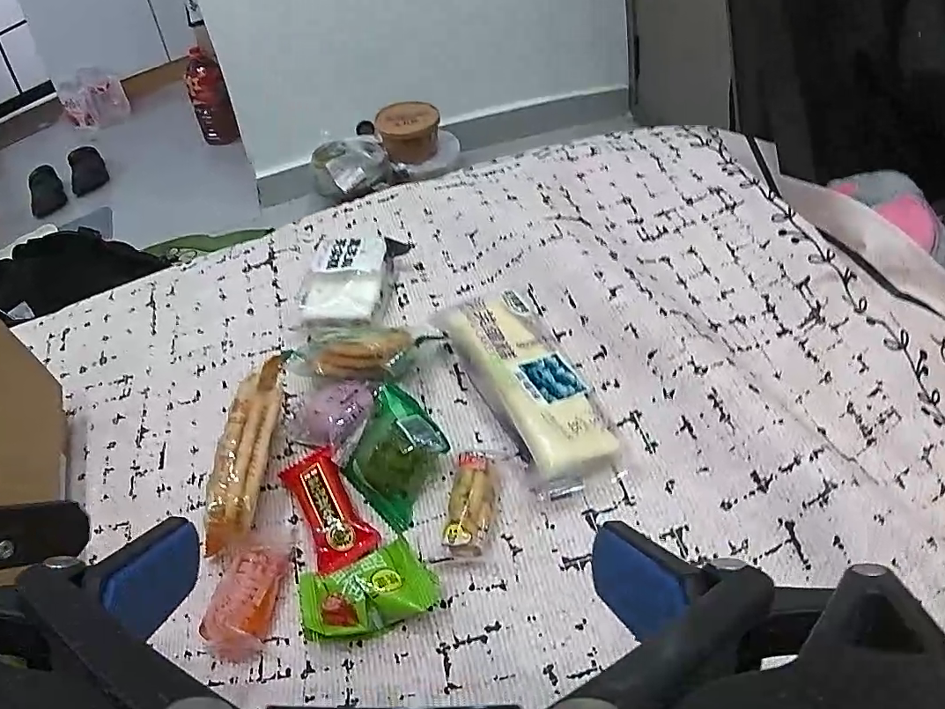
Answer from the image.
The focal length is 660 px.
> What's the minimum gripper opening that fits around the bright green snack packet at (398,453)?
3.9 centimetres, roughly.
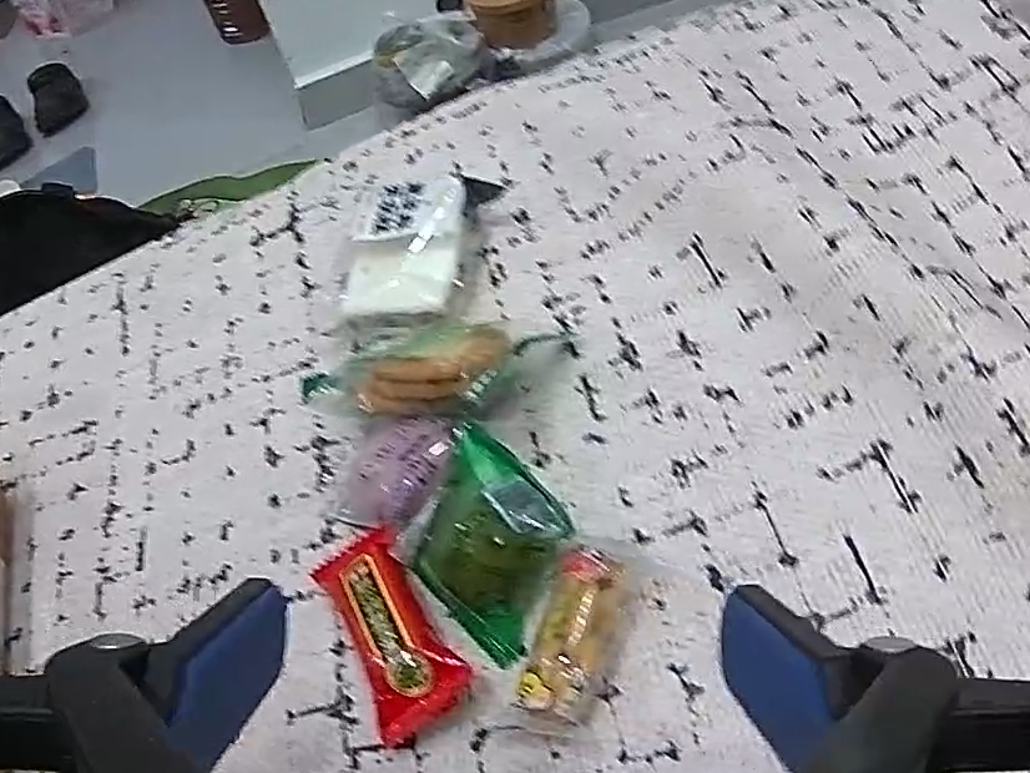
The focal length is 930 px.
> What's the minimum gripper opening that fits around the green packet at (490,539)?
3.8 centimetres, roughly.
